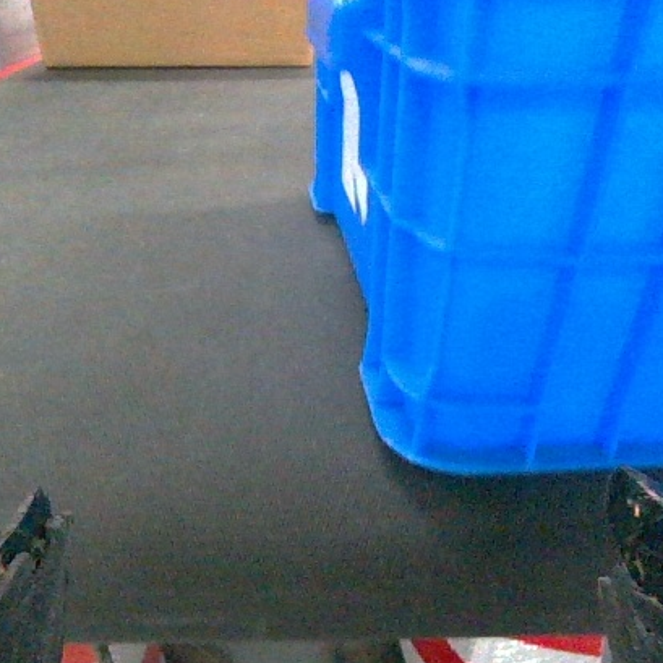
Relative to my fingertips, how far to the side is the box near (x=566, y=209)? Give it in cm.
Right 7 centimetres
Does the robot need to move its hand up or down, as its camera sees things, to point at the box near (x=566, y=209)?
Up
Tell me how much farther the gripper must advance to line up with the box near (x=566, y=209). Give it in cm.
10 centimetres
